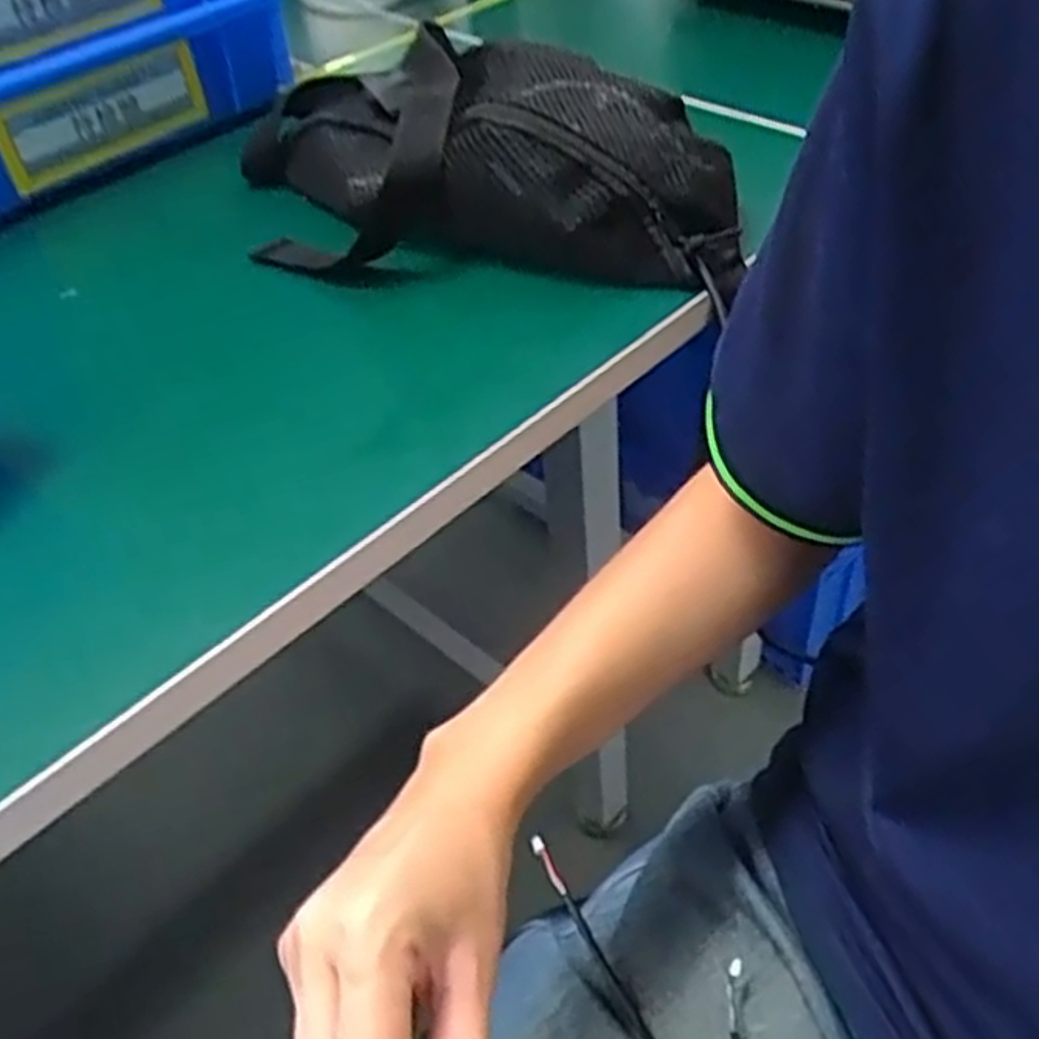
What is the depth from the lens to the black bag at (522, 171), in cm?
52.9
